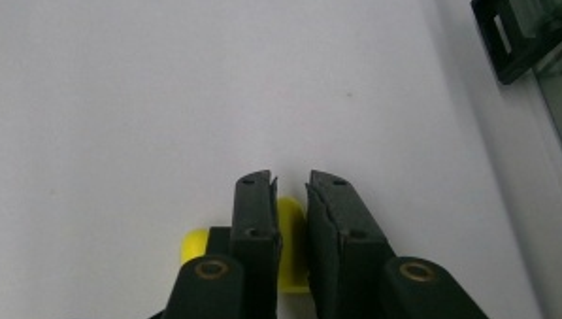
please estimate depth for the spot at pixel (66, 76)
Give it in cm. -> 14 cm
Estimate the distance between the camera and the spot at pixel (115, 250). Give it in cm. -> 12 cm
Give the 3D distance separating the spot at pixel (2, 272) and the spot at pixel (264, 246). Give it in cm. -> 10 cm
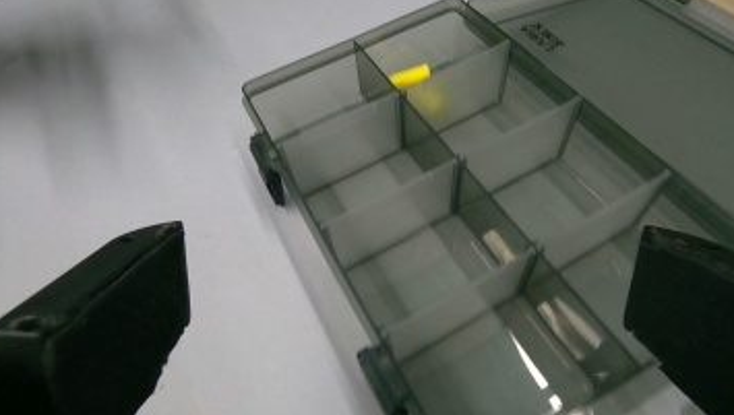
please estimate depth for the spot at pixel (197, 193)
Give it in cm. -> 25 cm
Estimate the distance between the camera and the spot at pixel (404, 244). Give it in cm. -> 21 cm
Give the 3D distance separating the spot at pixel (162, 176) and the spot at pixel (404, 244). Give it in cm. -> 15 cm
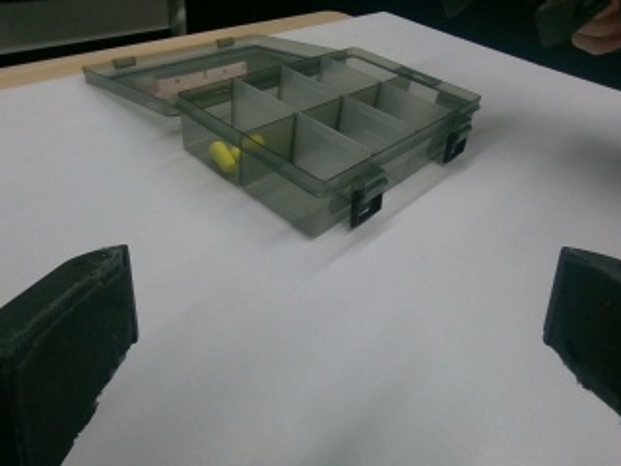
please estimate depth for the spot at pixel (239, 175)
Give it in cm. -> 27 cm
Estimate the distance between the camera and the spot at pixel (511, 268). Give it in cm. -> 25 cm
Give the 3D distance separating the spot at pixel (99, 331) and the spot at pixel (534, 216). Give it in cm. -> 29 cm
